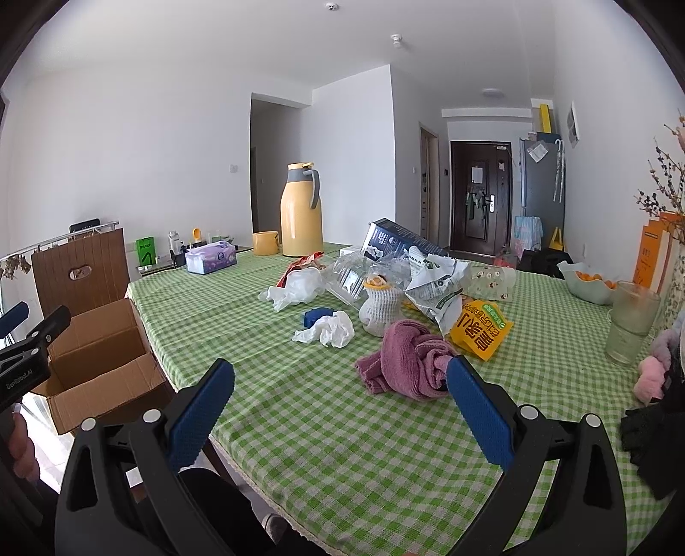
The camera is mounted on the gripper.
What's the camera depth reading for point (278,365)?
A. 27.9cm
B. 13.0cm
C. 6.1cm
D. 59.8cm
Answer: A
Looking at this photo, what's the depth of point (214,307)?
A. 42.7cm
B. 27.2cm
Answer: A
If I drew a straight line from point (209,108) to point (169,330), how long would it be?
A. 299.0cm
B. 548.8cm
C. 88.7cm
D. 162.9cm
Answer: A
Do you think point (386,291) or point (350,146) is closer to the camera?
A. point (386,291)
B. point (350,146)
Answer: A
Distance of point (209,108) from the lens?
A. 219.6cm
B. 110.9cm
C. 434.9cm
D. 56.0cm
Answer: A
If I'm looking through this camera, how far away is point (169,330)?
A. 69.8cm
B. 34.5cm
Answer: B
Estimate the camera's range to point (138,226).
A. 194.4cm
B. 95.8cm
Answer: A
